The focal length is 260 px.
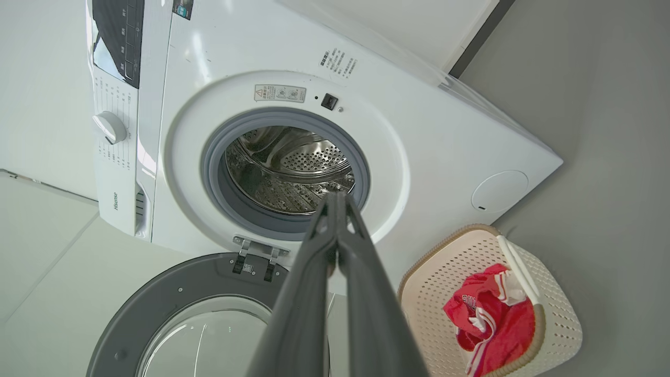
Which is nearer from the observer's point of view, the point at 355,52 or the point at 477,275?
the point at 355,52

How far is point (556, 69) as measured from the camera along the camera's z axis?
1.965 ft

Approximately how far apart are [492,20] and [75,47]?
1.401m

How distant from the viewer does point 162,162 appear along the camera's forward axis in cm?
48.2

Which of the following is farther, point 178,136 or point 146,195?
point 146,195

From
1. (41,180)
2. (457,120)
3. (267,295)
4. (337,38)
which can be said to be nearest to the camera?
(337,38)

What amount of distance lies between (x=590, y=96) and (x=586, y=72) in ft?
0.215

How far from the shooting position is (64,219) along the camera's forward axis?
3.649ft

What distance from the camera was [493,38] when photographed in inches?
33.43

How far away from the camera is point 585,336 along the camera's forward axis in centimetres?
38.7

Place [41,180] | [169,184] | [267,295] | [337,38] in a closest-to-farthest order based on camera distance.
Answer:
1. [337,38]
2. [169,184]
3. [267,295]
4. [41,180]

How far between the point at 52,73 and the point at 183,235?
2.857 ft

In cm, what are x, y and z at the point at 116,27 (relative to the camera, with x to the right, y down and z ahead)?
(-30.7, -22.5, 35.4)

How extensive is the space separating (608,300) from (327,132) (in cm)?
52.5

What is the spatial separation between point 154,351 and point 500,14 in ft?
4.312

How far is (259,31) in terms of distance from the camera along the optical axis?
34.7cm

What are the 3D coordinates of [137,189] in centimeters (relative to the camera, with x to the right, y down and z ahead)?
(-40.2, 1.0, 52.7)

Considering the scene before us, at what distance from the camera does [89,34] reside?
363 mm

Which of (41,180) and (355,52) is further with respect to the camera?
(41,180)

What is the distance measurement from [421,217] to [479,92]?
534 millimetres

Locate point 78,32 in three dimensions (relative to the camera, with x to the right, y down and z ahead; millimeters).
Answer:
(-816, -492, 786)

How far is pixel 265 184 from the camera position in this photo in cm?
83.4

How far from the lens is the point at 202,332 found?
0.518 m
